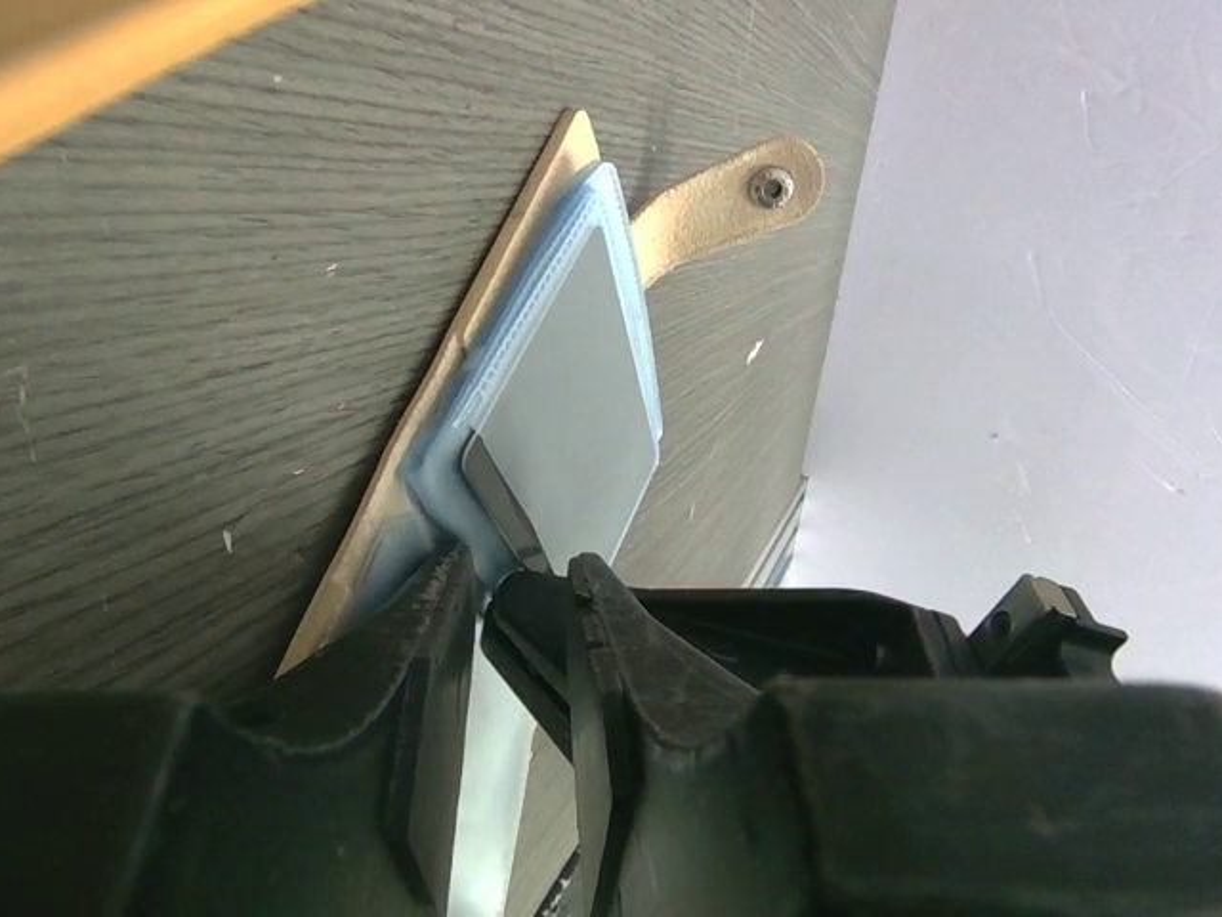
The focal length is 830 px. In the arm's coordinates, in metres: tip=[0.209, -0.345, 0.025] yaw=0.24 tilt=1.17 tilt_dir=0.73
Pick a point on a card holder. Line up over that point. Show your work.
Card holder: at (713, 191)
Where the gripper would land: (483, 555)
Gap right in the picture ≈ 0.098 m
Gap up in the picture ≈ 0.055 m
Picture right, in the arm's axes = (cos(yaw), sin(yaw)) = (cos(0.24), sin(0.24)) = (0.971, 0.238)
Picture up, in the arm's axes = (-sin(yaw), cos(yaw)) = (-0.238, 0.971)
Move = gap right · picture right + gap up · picture up = 0.098 · (0.971, 0.238) + 0.055 · (-0.238, 0.971) = (0.082, 0.077) m
Target = tip + move = (0.209, -0.345) + (0.082, 0.077) = (0.291, -0.268) m
Distance to move = √(0.082² + 0.077²) = 0.112 m
Already lined up (within 0.02 m)? 0.112 ≥ 0.02, so no
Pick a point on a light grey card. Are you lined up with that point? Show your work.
Light grey card: at (568, 409)
Where the gripper would land: (483, 555)
Gap right in the picture ≈ 0.040 m
Gap up in the picture ≈ 0.015 m
Picture right, in the arm's axes = (cos(yaw), sin(yaw)) = (cos(0.24), sin(0.24)) = (0.971, 0.238)
Picture up, in the arm's axes = (-sin(yaw), cos(yaw)) = (-0.238, 0.971)
Move = gap right · picture right + gap up · picture up = 0.040 · (0.971, 0.238) + 0.015 · (-0.238, 0.971) = (0.035, 0.024) m
Target = tip + move = (0.209, -0.345) + (0.035, 0.024) = (0.244, -0.321) m
Distance to move = √(0.035² + 0.024²) = 0.042 m
Lined up (within 0.02 m)? 0.042 ≥ 0.02, so no
